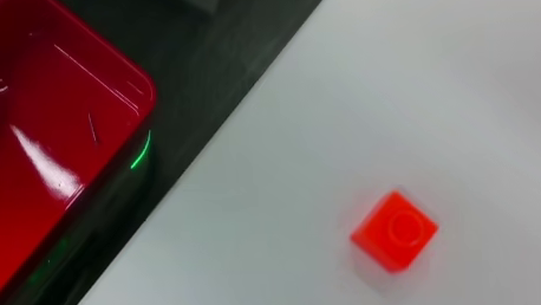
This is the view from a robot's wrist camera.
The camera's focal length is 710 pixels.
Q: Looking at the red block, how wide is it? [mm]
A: 16 mm.
